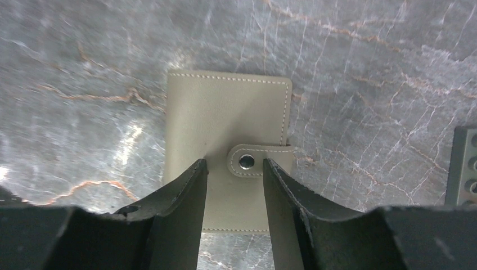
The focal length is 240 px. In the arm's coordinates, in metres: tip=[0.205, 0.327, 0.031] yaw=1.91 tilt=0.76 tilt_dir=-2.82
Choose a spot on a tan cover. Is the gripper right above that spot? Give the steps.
Tan cover: at (229, 108)
Going straight down, the gripper lands at: (235, 161)
Offset right in the image: about -0.004 m
Offset up in the image: about 0.034 m
Image right, in the arm's axes = (cos(yaw), sin(yaw)) = (cos(1.91), sin(1.91)) = (-0.333, 0.943)
Image up, in the arm's axes = (-sin(yaw), cos(yaw)) = (-0.943, -0.333)
Move = offset right * image right + offset up * image up = -0.004 * (-0.333, 0.943) + 0.034 * (-0.943, -0.333) = (-0.031, -0.015) m
Target = tip + move = (0.205, 0.327) + (-0.031, -0.015) = (0.174, 0.312) m
Length of the move = sqrt((-0.031)^2 + (-0.015)^2) = 0.034 m
Lined up (within 0.02 m)? 0.034 >= 0.02, so no
